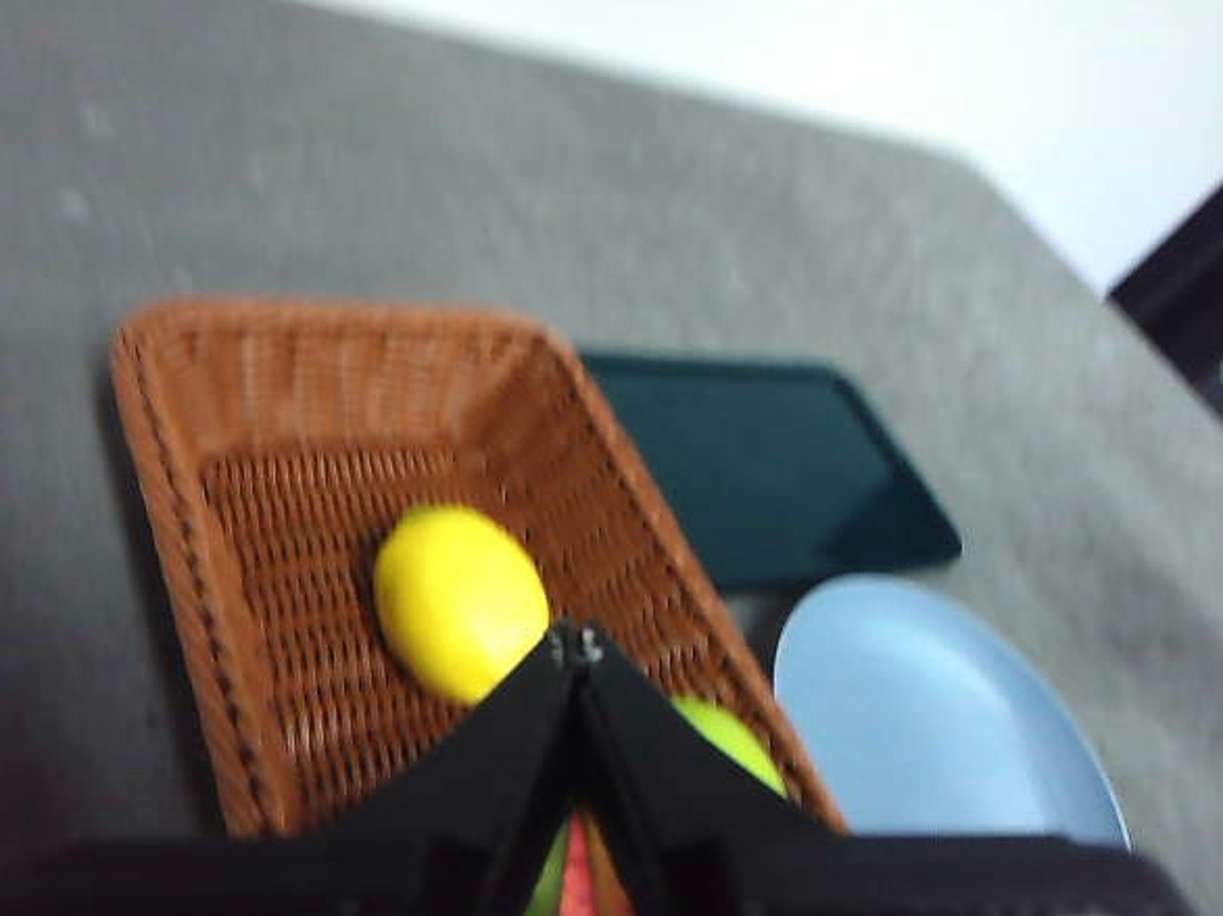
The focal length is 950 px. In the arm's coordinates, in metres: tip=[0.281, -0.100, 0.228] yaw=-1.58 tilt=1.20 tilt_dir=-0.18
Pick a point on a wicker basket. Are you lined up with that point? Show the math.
Wicker basket: at (289, 424)
Spot straight below the gripper: below the image
Offset right in the image ≈ -0.048 m
Offset up in the image ≈ 0.221 m
Image right, in the arm's axes = (cos(yaw), sin(yaw)) = (cos(-1.58), sin(-1.58)) = (-0.009, -1.000)
Image up, in the arm's axes = (-sin(yaw), cos(yaw)) = (1.000, -0.009)
Move = offset right × image right + offset up × image up = -0.048 × (-0.009, -1.000) + 0.221 × (1.000, -0.009) = (0.221, 0.046) m
New position = tip + move = (0.281, -0.100) + (0.221, 0.046) = (0.502, -0.054) m
Distance to move = √(0.221² + 0.046²) = 0.226 m
Lined up (within 0.02 m)? 0.226 ≥ 0.02, so no
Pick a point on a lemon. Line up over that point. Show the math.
Lemon: at (460, 595)
Spot straight below the gripper: below the image
Offset right in the image ≈ 0.024 m
Offset up in the image ≈ 0.127 m
Image right, in the arm's axes = (cos(yaw), sin(yaw)) = (cos(-1.58), sin(-1.58)) = (-0.009, -1.000)
Image up, in the arm's axes = (-sin(yaw), cos(yaw)) = (1.000, -0.009)
Move = offset right × image right + offset up × image up = 0.024 × (-0.009, -1.000) + 0.127 × (1.000, -0.009) = (0.127, -0.025) m
New position = tip + move = (0.281, -0.100) + (0.127, -0.025) = (0.408, -0.125) m
Distance to move = √(0.127² + (-0.025)²) = 0.129 m
Lined up to begin with (within 0.02 m)? 0.129 ≥ 0.02, so no
